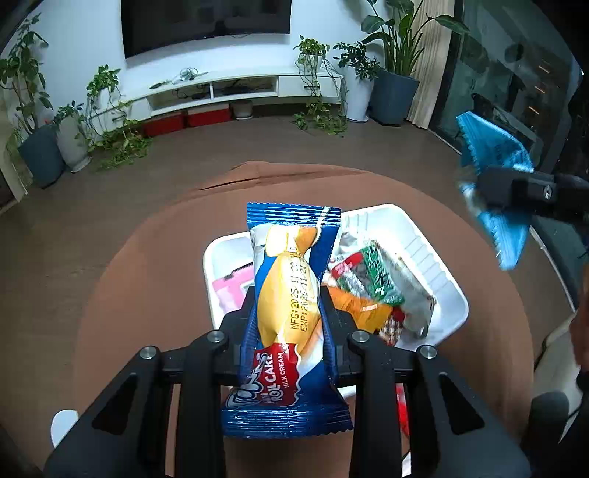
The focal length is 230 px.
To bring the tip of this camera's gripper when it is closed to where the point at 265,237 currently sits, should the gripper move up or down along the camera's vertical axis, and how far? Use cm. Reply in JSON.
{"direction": "up", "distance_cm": 3.4}

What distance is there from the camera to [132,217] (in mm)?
965

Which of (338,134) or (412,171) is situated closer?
(412,171)

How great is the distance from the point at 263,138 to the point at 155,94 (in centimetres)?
90.1

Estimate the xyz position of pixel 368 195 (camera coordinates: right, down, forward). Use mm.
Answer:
(140, -68, 372)

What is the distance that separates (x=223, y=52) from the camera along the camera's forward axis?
4.343 ft

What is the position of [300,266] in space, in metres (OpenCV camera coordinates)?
(0.006, 0.014, 0.098)

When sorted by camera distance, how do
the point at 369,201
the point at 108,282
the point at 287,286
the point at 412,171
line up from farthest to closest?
the point at 412,171
the point at 369,201
the point at 108,282
the point at 287,286

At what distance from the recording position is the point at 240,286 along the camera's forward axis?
8.75 inches

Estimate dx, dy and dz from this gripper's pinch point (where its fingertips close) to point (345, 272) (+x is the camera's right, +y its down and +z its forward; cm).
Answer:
(6.3, 0.5, 10.6)

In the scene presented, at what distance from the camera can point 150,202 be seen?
1038 mm

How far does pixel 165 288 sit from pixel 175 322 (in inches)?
1.88

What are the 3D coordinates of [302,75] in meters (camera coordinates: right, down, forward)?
(0.109, -1.173, 1.375)

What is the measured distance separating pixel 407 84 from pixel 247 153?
154.9 centimetres

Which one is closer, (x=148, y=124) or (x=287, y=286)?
(x=287, y=286)

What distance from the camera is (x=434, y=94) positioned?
5.500ft

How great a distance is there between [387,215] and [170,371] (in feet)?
1.03

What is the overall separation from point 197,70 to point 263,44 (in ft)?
1.86

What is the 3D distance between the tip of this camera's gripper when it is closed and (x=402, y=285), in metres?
0.15

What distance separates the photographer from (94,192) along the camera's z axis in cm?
108.9

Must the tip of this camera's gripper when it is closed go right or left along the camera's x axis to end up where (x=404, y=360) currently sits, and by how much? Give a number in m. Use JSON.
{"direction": "right", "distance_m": 0.042}

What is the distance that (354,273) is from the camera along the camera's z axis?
0.23 meters

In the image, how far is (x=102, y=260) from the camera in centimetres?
79.5

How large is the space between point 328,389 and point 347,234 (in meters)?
0.24

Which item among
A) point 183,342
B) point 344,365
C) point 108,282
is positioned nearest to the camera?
point 344,365

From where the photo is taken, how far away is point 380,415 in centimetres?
4.3

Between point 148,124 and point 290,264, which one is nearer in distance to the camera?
point 290,264
